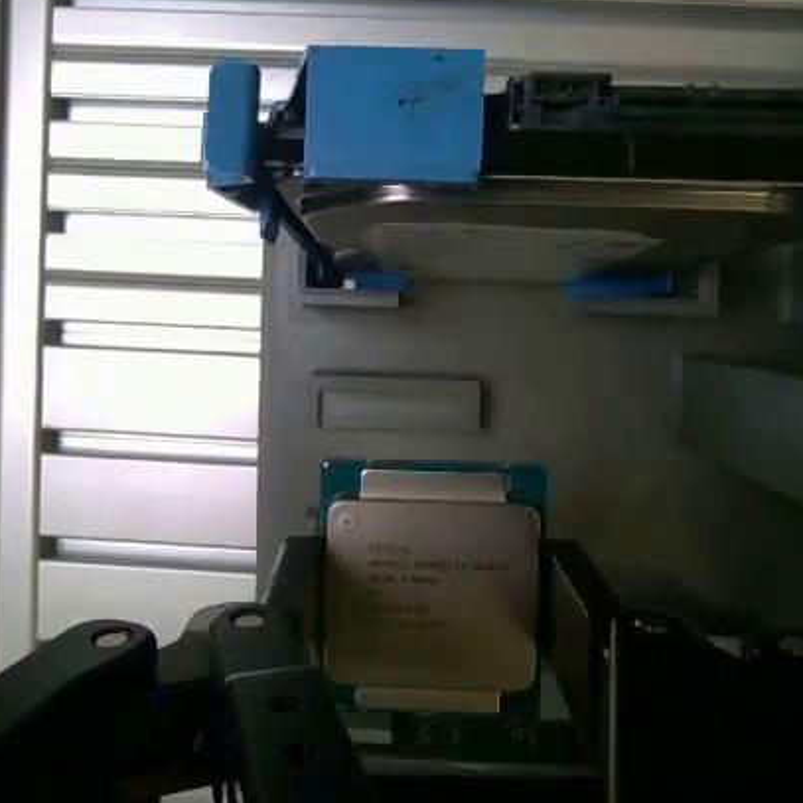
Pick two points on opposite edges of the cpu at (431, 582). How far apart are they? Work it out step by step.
Real size ≈ 4.4 cm
Endpoints: (429, 711), (433, 464)
Size in pixels = √((433 − 429)² + (711 − 464)²) = 247 px
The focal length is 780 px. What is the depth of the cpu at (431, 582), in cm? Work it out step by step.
Depth = focal length × real size ÷ size in pixels = 780 × 4.4 ÷ 247 = 13.9 cm
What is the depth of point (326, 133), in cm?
11.3
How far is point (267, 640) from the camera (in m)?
0.10
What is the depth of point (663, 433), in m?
0.26
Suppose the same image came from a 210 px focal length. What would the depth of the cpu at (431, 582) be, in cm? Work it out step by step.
Depth = focal length × real size ÷ size in pixels = 210 × 4.4 ÷ 247 = 3.7 cm
